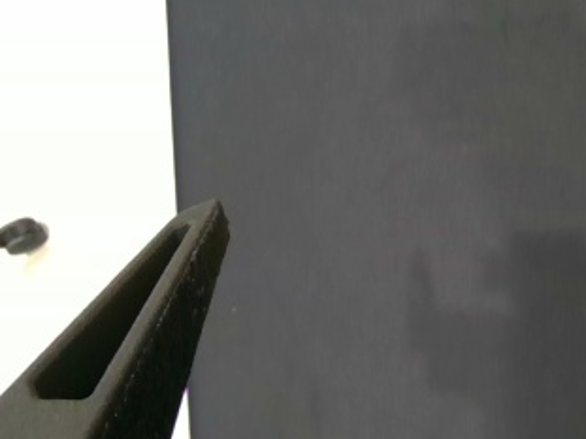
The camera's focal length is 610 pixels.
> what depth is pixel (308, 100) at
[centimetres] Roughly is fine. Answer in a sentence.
Looking through the camera, pixel (308, 100) is about 39 cm away.
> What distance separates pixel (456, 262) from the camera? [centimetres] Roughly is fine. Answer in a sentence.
Along the camera's viewing axis, pixel (456, 262) is 35 cm out.
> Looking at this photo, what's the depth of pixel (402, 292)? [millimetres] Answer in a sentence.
The depth of pixel (402, 292) is 365 mm.
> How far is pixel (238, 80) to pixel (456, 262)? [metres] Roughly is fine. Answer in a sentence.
The distance separating pixel (238, 80) and pixel (456, 262) is roughly 0.18 m.
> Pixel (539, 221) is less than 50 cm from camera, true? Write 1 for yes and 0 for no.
1
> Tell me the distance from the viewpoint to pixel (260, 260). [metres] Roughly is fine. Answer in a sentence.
Measured from the camera, pixel (260, 260) is 0.40 m away.
